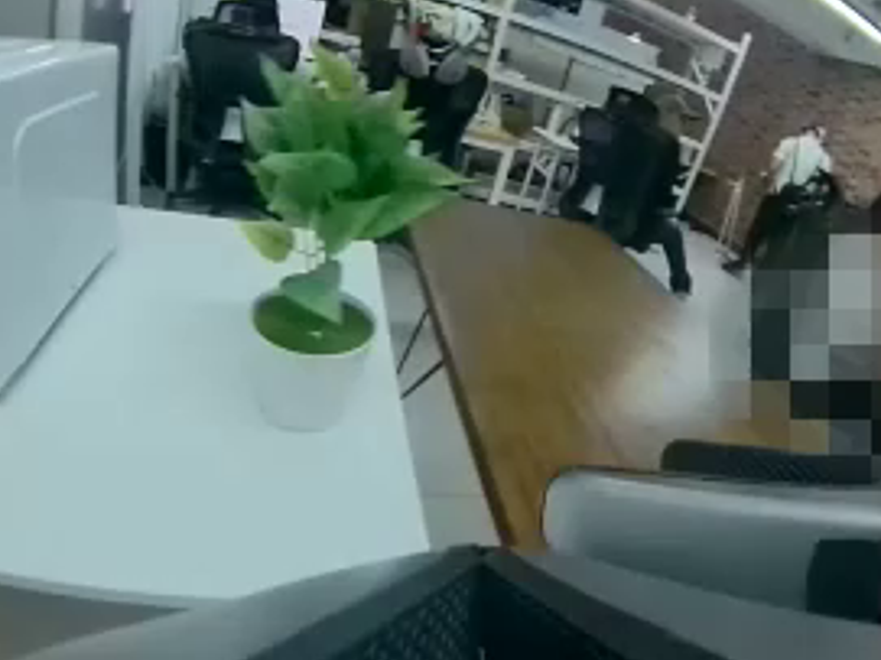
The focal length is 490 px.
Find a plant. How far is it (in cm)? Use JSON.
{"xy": [333, 167], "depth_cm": 31.4}
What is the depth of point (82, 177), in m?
0.415
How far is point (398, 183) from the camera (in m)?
0.333
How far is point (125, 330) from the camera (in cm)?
44.3
